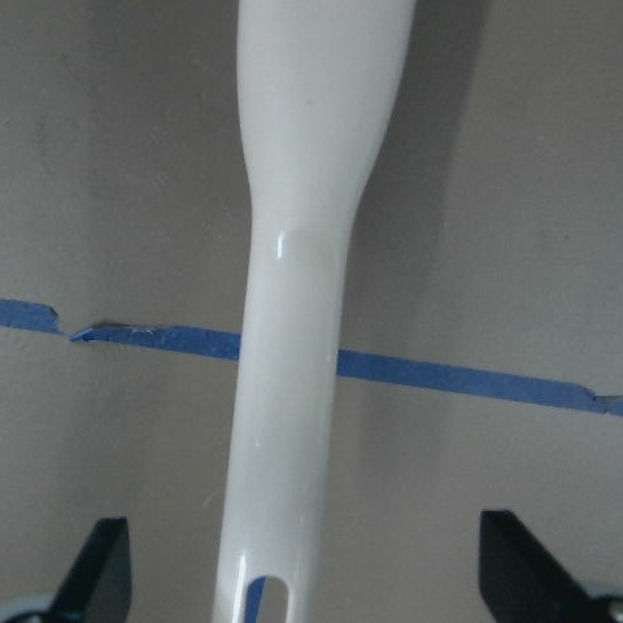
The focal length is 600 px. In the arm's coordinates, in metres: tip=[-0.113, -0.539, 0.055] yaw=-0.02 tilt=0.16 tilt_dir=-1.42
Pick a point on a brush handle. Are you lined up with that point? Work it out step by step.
Brush handle: pixel (321, 61)
Spot straight below the gripper: (300, 530)
Error right in the picture ≈ 0.005 m
Error up in the picture ≈ 0.116 m
Picture right, in the arm's axes = (cos(yaw), sin(yaw)) = (cos(-0.02), sin(-0.02)) = (1.000, -0.020)
Picture up, in the arm's axes = (-sin(yaw), cos(yaw)) = (0.020, 1.000)
Move = error right * picture right + error up * picture up = 0.005 * (1.000, -0.020) + 0.116 * (0.020, 1.000) = (0.007, 0.116) m
New position = tip + move = (-0.113, -0.539) + (0.007, 0.116) = (-0.106, -0.423) m
Distance to move = sqrt(0.007^2 + 0.116^2) = 0.116 m
Lined up (within 0.02 m)? 0.116 >= 0.02, so no
